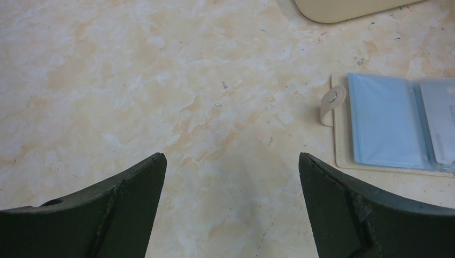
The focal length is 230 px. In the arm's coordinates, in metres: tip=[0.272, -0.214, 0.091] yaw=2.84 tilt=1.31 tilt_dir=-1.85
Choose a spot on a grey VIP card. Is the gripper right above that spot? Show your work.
Grey VIP card: at (438, 88)
Spot straight below the gripper: (239, 184)
Offset right in the picture: about 0.201 m
Offset up in the picture: about 0.088 m
Picture right, in the arm's axes = (cos(yaw), sin(yaw)) = (cos(2.84), sin(2.84)) = (-0.955, 0.297)
Picture up, in the arm's axes = (-sin(yaw), cos(yaw)) = (-0.297, -0.955)
Move = offset right * picture right + offset up * picture up = 0.201 * (-0.955, 0.297) + 0.088 * (-0.297, -0.955) = (-0.218, -0.024) m
Target = tip + move = (0.272, -0.214) + (-0.218, -0.024) = (0.054, -0.238) m
Length of the move = sqrt((-0.218)^2 + (-0.024)^2) = 0.219 m
Lined up (within 0.02 m)? 0.219 >= 0.02, so no
